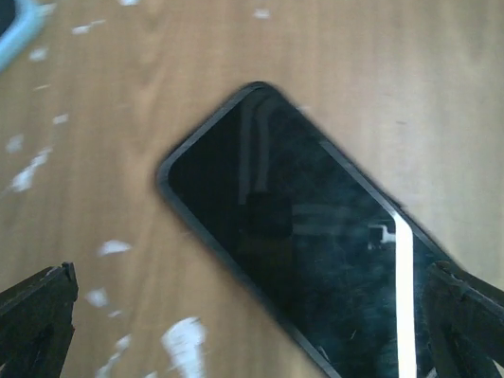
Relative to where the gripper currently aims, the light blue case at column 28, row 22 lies 112mm to the left and 52mm up.
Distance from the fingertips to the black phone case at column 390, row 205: 100mm.
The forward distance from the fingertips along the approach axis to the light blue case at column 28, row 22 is 128mm.
